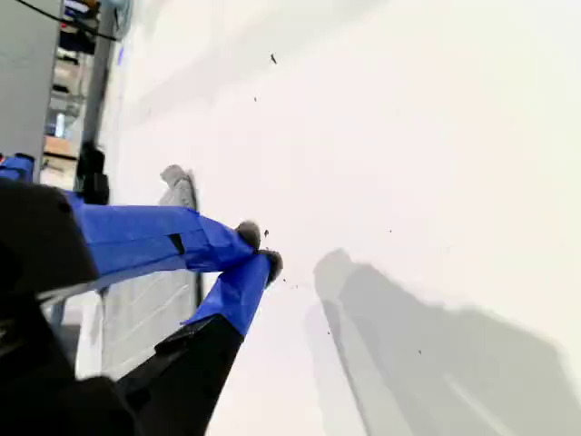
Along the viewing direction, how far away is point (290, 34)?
19.3 centimetres
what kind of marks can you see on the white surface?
there are a few small dark specks scattered across it.
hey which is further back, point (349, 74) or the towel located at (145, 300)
the towel located at (145, 300)
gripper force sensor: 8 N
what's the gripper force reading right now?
the gripper force sensor reads 8 N.
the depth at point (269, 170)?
19.8 centimetres
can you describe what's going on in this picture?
a gripper with blue-wrapped fingers reaches in from the left over a bright white surface. a grey, cloth-like item lies partly hidden behind it, and a soft shadow falls across the lower right. the top left corner shows a blurry, cluttered background.
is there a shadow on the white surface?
yes, there's a grey shadow towards the lower right.
